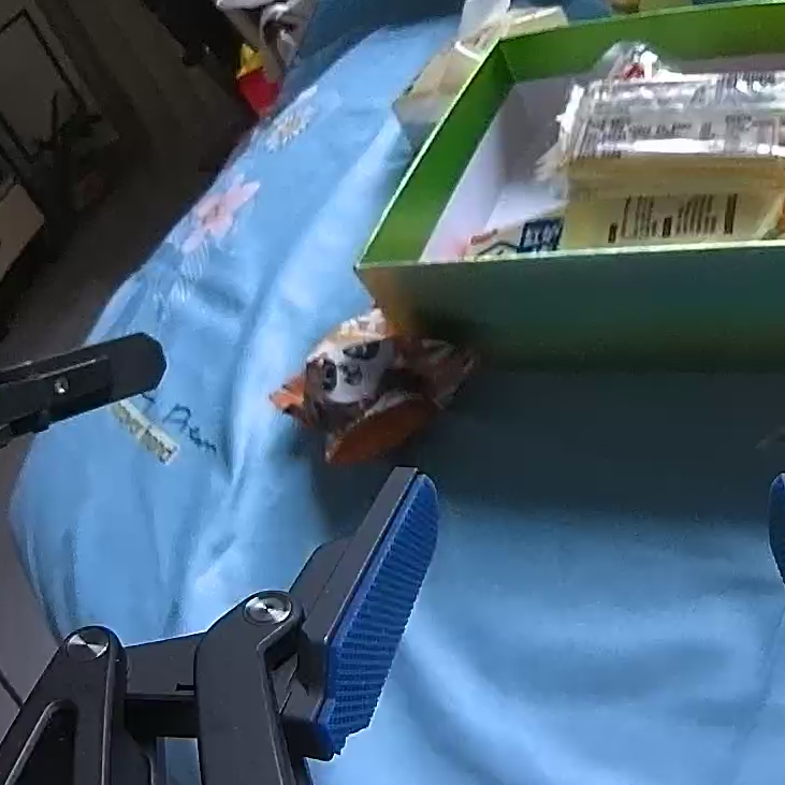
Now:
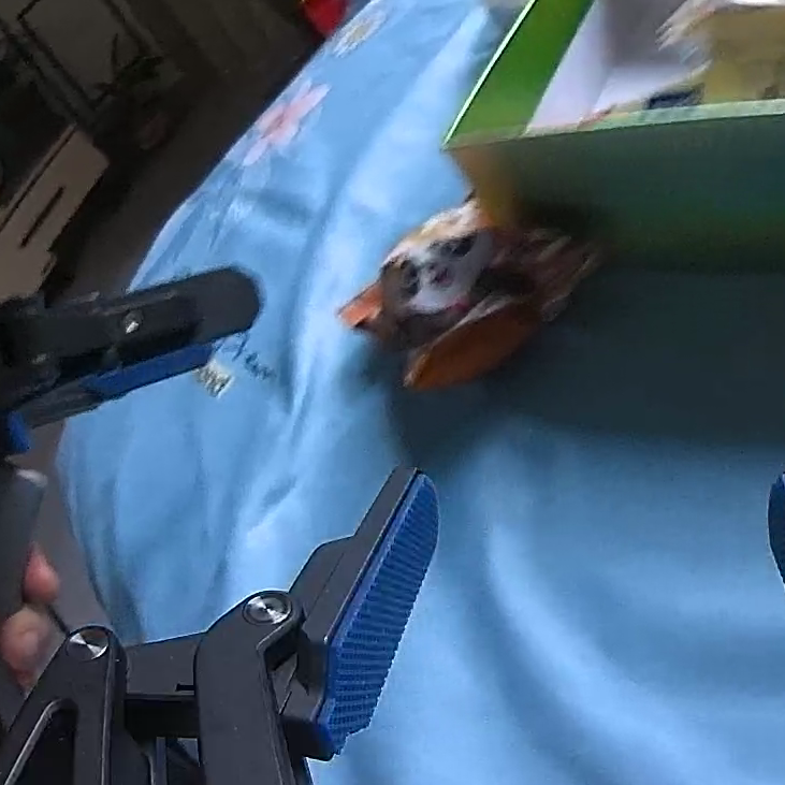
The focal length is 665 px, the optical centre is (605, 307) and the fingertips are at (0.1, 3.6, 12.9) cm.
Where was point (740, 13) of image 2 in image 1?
[597, 159]
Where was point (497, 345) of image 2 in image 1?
[400, 429]
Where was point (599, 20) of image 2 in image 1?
[494, 142]
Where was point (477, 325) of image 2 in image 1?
[381, 415]
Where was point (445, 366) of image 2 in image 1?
[357, 446]
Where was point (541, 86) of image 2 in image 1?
[439, 209]
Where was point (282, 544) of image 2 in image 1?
[227, 589]
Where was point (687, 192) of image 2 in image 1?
[547, 312]
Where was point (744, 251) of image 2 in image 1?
[598, 355]
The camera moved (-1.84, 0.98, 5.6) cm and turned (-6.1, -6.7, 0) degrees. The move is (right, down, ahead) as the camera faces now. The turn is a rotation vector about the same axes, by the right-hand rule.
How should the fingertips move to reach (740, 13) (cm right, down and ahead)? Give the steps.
Match in image 1: (597, 159)
Lens distortion: too large to triangulate
Depth by eye: about 20.0 cm
Right of the camera: about 4.4 cm
Down from the camera: about -9.7 cm
Offset = (right, down, depth) - fingertips = (4.4, -9.7, 20.0) - (0.1, 3.6, 12.9) = (4.3, -13.3, 7.1) cm
Would closing now pinch that exact spot? no
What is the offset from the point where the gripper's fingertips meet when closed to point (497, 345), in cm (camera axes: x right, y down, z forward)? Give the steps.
Match in image 1: (400, 429)
Lens distortion: too large to triangulate
Depth by eye: about 21.9 cm
Right of the camera = (x - centre x) * depth / focal length = (497 - 605) * 21.9 / 665 = -3.6 cm
Down from the camera = (y - centre y) * depth / focal length = (345 - 307) * 21.9 / 665 = 1.3 cm
Offset = (right, down, depth) - fingertips = (-3.6, 1.3, 21.9) - (0.1, 3.6, 12.9) = (-3.7, -2.3, 9.0) cm
Would closing now pinch that exact spot? no
